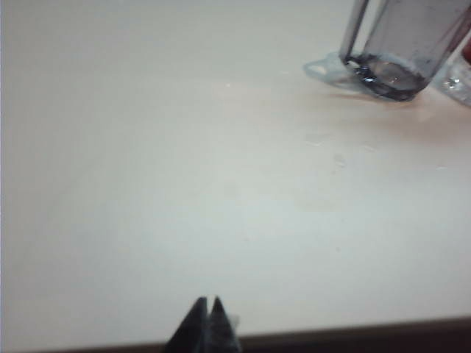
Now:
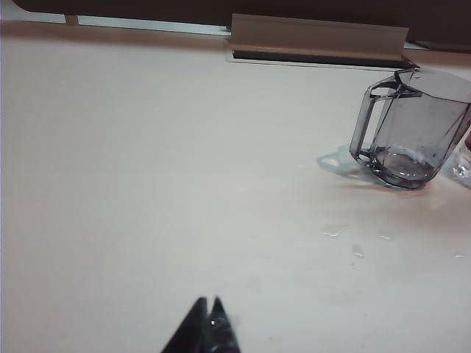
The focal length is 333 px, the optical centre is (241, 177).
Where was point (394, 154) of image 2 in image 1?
[386, 62]
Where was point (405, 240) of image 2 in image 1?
[389, 150]
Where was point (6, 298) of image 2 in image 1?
out of view
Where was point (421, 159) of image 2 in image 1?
[412, 69]
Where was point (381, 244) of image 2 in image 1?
[365, 154]
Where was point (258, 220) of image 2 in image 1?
[239, 129]
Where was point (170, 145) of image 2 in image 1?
[141, 46]
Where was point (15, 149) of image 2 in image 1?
out of view
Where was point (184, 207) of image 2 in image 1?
[158, 114]
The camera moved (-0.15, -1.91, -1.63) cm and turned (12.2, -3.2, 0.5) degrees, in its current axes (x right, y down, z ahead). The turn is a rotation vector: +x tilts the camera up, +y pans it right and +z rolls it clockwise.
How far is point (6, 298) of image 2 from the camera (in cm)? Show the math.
In image 1: out of view, so can't triangulate
Depth by eye ≈ 22.1 cm
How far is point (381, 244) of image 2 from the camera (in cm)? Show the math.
In image 1: (365, 154)
Lens distortion: small
With the camera's turn undone = (365, 154) rotated by (-12.2, 3.2, -0.5) degrees = (388, 224)
Shift in y = 224 − 244 = -20 px
Pixels from centre = 224 − 177 = 47 px
Depth = (focal length × move down − pixels from centre × move ahead) ÷ shift = (333 × (-1.91) − 47 × (-1.63)) ÷ (-20) = (-636.03 − (-76.61)) ÷ (-20) = -559.42 ÷ (-20) = 28.0 cm
